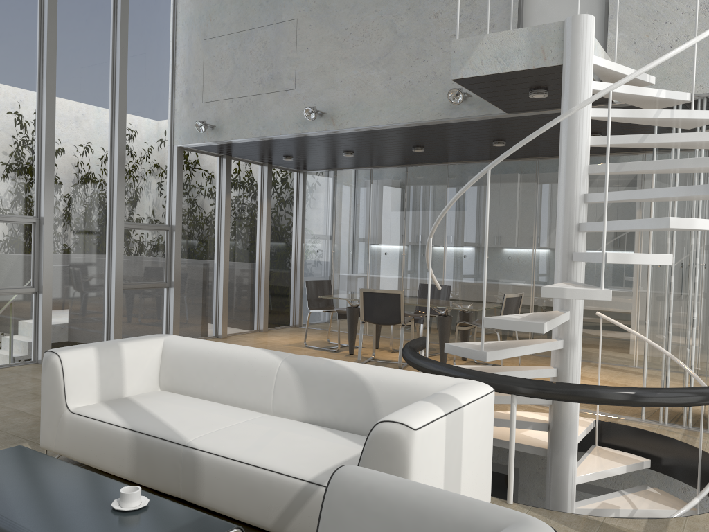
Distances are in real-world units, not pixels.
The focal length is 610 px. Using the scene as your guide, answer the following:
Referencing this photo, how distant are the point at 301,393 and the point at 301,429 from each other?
26cm

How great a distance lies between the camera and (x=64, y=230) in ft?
23.2

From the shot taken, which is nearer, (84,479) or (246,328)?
(84,479)

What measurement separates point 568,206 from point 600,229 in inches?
13.3

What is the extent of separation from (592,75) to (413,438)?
3.00 m

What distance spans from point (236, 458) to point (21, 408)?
2990 millimetres

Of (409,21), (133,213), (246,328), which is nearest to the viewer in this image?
(409,21)

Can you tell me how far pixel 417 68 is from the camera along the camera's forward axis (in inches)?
247

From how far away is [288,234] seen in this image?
10.5 m

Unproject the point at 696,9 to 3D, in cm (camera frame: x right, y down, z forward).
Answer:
(250, -188, 449)

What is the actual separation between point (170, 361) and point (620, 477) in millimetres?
4482

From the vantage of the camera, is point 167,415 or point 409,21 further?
point 409,21

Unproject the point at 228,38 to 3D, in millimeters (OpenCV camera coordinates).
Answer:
(-1579, -2857, 7713)

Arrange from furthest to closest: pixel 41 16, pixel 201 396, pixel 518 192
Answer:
pixel 518 192 → pixel 41 16 → pixel 201 396

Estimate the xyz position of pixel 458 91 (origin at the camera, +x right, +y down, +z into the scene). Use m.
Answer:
(0.98, -1.65, 5.79)

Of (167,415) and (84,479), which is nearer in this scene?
(84,479)

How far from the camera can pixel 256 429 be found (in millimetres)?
3301

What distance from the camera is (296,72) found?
7124mm

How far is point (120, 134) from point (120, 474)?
5.23 meters

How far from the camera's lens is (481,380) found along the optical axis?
3.45 m

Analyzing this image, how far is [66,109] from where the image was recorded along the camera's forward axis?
277 inches

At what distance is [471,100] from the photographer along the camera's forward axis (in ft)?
19.5

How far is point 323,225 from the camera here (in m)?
10.3
